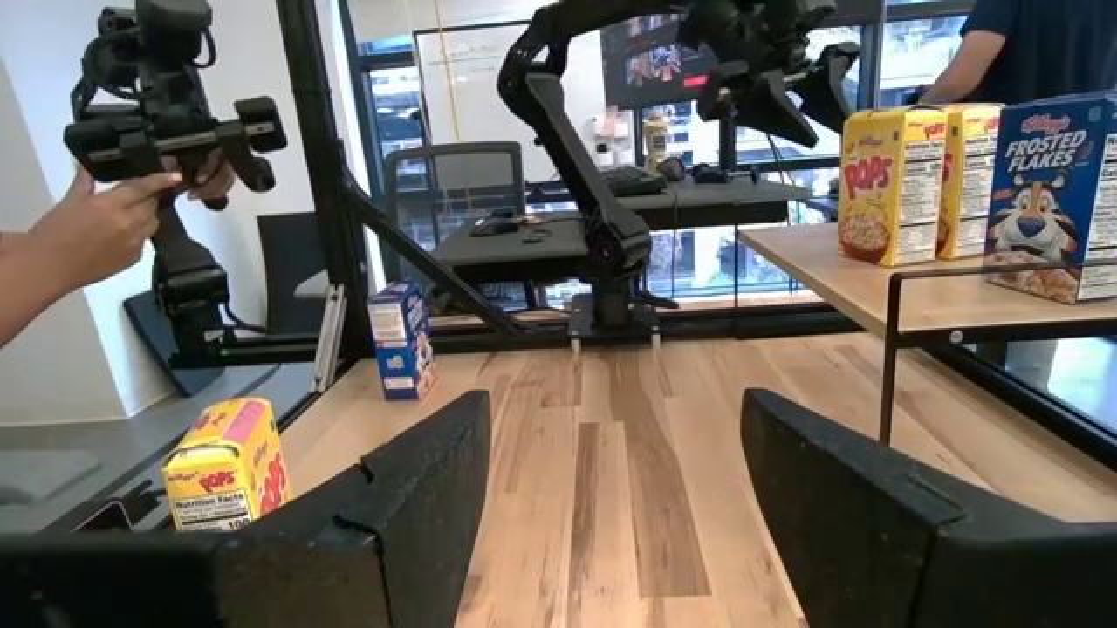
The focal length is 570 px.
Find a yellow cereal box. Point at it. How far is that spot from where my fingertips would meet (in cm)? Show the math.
Where the fingertips would meet: pixel (624, 411), depth ≈ 10.9 cm
Yellow cereal box: pixel (227, 480), depth ≈ 30.8 cm
Ahead = object depth − fingertip depth = 30.8 − 10.9 = 19.9 cm
Right of the fingertips ≈ -19.8 cm
Down from the fingertips ≈ 7.2 cm
Total distance = √(ahead² + right² + down²) = √(19.9² + (-19.8)² + 7.2²) = 29.0 cm
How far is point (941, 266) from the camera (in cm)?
46.8
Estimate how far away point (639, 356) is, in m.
0.732
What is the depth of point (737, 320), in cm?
78.9
